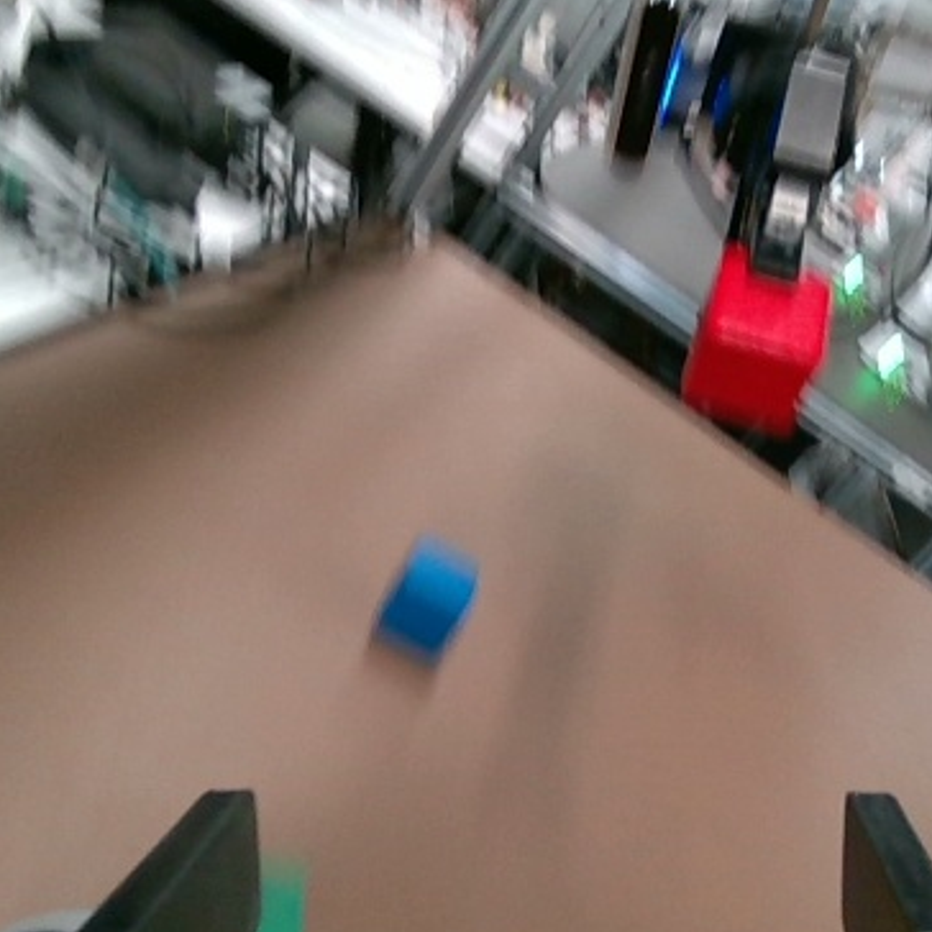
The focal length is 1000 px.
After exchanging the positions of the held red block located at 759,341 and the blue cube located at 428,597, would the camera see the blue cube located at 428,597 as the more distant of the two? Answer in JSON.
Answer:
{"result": "no"}
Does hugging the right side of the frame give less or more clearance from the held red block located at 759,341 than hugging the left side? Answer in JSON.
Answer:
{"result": "less"}
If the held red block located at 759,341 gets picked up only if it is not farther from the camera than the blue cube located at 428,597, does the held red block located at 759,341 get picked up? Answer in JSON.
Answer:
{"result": "yes"}
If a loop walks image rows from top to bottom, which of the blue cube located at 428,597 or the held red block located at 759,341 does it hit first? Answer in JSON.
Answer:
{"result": "the held red block"}
